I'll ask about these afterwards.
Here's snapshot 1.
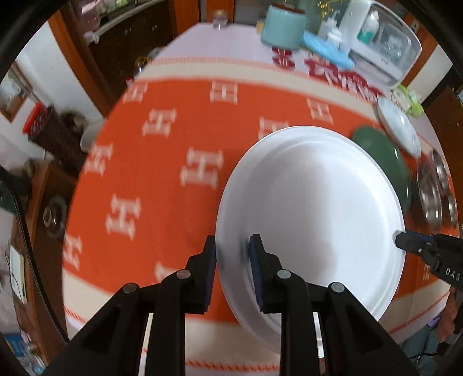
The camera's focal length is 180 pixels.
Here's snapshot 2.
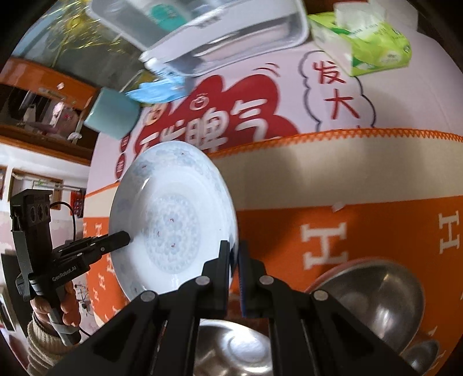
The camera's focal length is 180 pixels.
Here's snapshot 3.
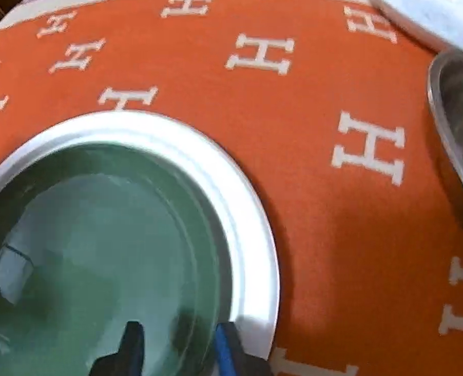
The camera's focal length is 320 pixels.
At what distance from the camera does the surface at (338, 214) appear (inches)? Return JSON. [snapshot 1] {"estimate_in": 6.1}
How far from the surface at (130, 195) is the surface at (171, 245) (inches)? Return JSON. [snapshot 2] {"estimate_in": 3.3}
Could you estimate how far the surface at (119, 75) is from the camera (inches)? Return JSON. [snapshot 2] {"estimate_in": 15.0}
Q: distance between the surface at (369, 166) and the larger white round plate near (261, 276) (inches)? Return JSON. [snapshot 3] {"estimate_in": 3.9}
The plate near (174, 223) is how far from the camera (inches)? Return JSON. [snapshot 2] {"estimate_in": 6.5}
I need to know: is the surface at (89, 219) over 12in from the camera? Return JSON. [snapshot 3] {"estimate": false}
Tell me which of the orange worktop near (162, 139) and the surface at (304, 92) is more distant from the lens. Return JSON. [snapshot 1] {"estimate": "surface at (304, 92)"}
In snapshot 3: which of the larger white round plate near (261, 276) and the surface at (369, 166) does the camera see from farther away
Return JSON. {"estimate": "surface at (369, 166)"}
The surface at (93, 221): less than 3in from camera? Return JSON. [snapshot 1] {"estimate": false}
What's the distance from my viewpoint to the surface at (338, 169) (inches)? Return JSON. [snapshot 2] {"estimate_in": 6.1}
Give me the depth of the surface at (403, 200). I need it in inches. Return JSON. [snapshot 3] {"estimate_in": 6.5}
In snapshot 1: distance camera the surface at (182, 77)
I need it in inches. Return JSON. {"estimate_in": 10.5}
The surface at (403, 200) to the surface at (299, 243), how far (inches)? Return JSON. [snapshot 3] {"estimate_in": 2.8}
